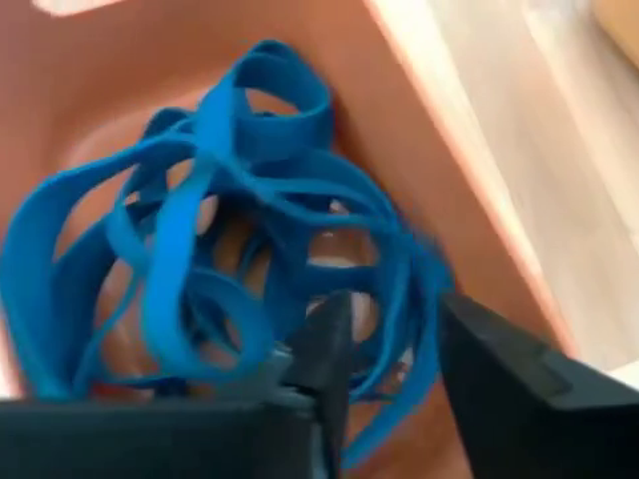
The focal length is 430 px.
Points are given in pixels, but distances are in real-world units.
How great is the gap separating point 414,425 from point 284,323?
61 millimetres

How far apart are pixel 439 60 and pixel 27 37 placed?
0.572 ft

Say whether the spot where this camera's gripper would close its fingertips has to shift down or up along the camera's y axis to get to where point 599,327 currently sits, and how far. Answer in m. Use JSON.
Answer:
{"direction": "down", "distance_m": 0.021}

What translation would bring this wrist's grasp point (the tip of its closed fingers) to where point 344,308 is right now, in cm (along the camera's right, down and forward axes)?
(-1.2, -0.4, -1.7)

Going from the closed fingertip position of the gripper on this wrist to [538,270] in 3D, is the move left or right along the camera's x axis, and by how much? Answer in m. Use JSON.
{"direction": "right", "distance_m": 0.081}

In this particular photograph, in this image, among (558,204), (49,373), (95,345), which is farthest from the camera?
(558,204)

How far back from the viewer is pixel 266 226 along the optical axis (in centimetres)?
16.7

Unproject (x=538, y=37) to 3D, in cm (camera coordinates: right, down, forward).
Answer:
(11.6, -10.7, 22.0)

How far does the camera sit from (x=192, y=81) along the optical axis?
0.646ft

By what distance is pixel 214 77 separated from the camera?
0.20 metres

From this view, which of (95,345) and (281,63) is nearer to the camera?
(95,345)

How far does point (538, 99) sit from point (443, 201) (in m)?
0.12

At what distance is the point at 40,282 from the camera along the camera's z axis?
0.13 metres

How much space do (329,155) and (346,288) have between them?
52 millimetres

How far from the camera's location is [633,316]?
0.18m

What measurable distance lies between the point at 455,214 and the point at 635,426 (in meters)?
0.10

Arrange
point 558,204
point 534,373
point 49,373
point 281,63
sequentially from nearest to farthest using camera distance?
point 534,373
point 49,373
point 281,63
point 558,204

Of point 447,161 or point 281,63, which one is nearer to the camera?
point 447,161

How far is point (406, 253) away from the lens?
0.15m

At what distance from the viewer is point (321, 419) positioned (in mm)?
61

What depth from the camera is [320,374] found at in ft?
0.21

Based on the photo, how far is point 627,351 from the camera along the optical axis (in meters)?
0.18

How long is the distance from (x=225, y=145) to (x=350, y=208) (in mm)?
51

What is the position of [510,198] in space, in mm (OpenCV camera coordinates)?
(90, -19, 197)

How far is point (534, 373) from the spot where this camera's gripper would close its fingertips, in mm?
49

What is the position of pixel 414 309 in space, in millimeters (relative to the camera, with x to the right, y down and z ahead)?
(34, 25, 152)

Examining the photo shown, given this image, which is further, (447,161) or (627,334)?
(627,334)
